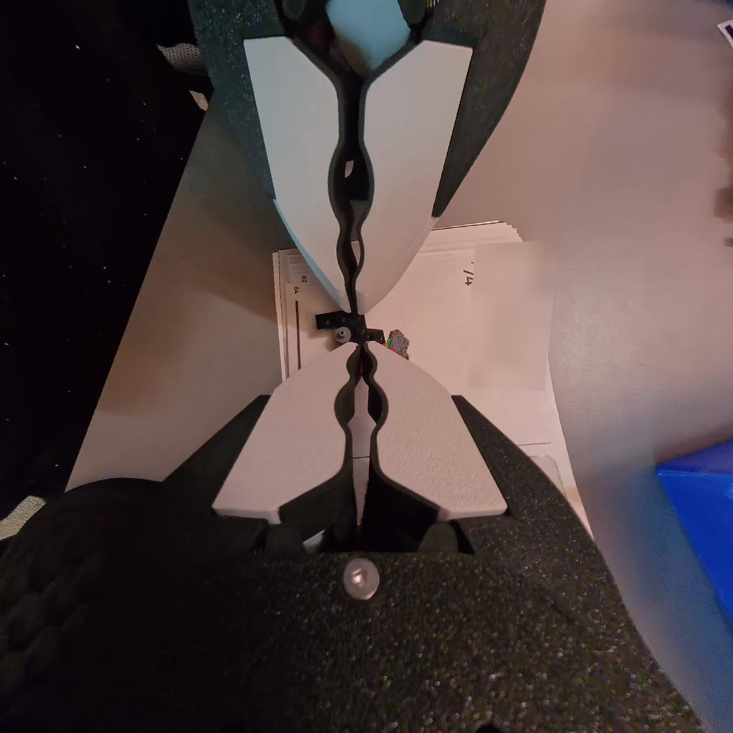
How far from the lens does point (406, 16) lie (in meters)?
0.076

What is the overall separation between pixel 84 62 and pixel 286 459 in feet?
0.697

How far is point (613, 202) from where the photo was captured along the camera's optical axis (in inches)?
6.57

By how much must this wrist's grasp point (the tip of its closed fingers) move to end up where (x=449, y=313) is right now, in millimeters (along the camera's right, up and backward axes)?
(45, 18, -16)

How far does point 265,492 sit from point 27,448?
201 millimetres

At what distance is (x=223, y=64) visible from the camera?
8.9 cm

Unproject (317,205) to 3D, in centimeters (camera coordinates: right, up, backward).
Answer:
(-1.8, 5.8, -11.0)

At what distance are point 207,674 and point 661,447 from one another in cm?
18.9

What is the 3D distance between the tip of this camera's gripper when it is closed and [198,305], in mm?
96

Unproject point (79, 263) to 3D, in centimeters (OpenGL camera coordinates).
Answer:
(-14.9, 5.3, -16.0)

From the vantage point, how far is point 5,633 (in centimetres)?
12.5

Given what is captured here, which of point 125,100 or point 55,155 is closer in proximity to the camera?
point 55,155

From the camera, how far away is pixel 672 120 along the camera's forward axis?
0.174m

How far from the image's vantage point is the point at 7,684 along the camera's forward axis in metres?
0.122

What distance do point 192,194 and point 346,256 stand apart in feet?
0.399

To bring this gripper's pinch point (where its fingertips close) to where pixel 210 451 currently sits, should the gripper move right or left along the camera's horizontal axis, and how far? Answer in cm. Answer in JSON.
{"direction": "left", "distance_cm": 3.7}

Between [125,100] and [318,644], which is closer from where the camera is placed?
[318,644]

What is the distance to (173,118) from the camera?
0.608ft

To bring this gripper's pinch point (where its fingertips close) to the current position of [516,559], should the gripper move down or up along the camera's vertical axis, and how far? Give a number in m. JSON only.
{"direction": "down", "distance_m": 0.045}

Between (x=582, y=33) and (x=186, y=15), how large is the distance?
23.5cm

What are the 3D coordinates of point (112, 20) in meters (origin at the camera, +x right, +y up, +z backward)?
(-0.126, 0.172, -0.153)

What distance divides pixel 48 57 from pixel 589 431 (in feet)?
0.967

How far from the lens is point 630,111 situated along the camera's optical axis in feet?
0.578

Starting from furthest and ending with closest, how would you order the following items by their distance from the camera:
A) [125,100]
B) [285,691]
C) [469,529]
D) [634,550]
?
[125,100]
[634,550]
[469,529]
[285,691]

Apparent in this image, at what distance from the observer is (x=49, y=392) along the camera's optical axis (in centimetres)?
16.4

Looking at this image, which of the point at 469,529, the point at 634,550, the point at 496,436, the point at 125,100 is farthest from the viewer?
the point at 125,100

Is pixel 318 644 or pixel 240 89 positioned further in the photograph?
pixel 240 89
